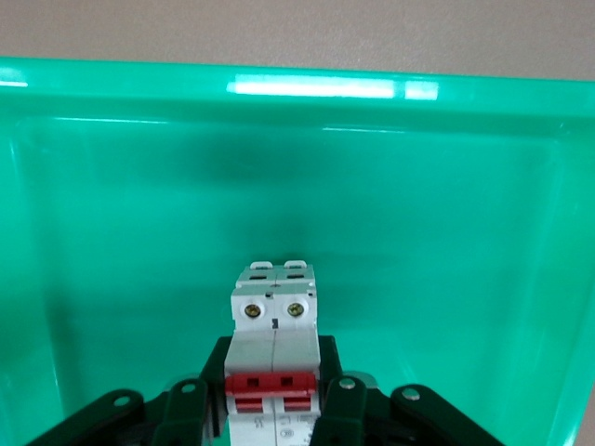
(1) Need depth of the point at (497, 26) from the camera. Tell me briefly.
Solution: Looks like 0.167 meters.
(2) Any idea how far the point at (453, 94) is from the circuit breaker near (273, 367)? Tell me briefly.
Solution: Around 0.133 meters.
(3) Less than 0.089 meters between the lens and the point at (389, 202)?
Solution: nope
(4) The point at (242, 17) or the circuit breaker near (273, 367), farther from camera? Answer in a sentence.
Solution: The point at (242, 17) sits farther back.
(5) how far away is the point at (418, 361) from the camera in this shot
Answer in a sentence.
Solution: It's about 0.220 meters away.
